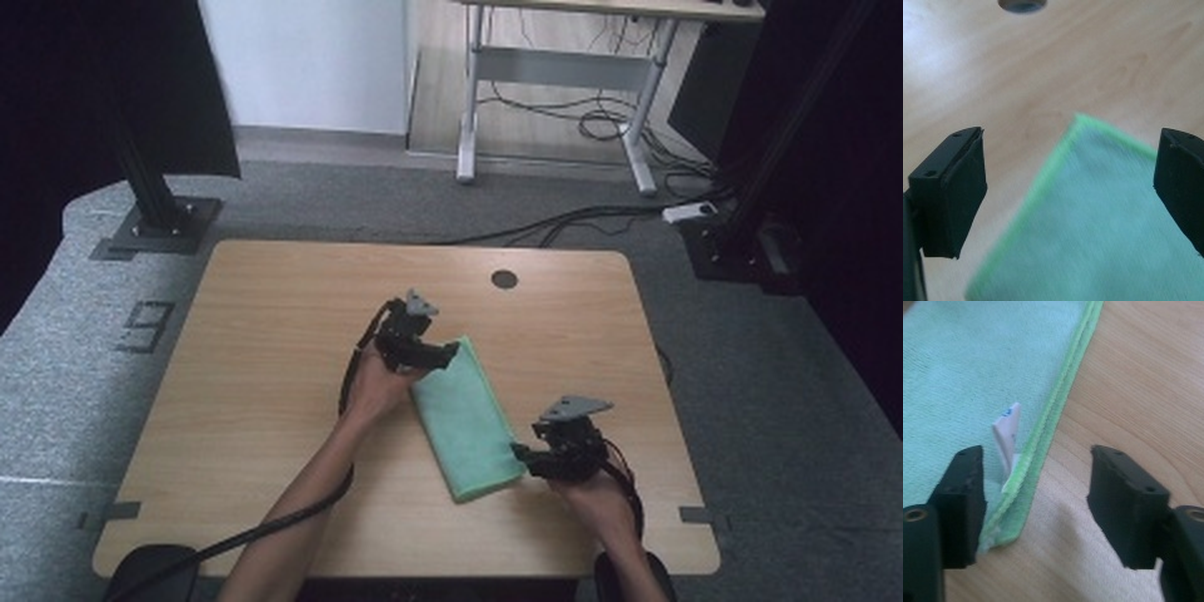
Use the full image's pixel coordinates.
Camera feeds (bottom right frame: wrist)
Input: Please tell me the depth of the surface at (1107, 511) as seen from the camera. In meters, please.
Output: 0.091
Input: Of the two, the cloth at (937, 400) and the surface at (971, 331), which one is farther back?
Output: surface at (971, 331)
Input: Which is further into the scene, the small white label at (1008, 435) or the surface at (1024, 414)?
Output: surface at (1024, 414)
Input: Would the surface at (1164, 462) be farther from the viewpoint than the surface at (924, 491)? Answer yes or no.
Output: yes
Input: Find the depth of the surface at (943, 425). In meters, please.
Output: 0.152
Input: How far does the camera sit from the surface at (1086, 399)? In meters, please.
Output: 0.171
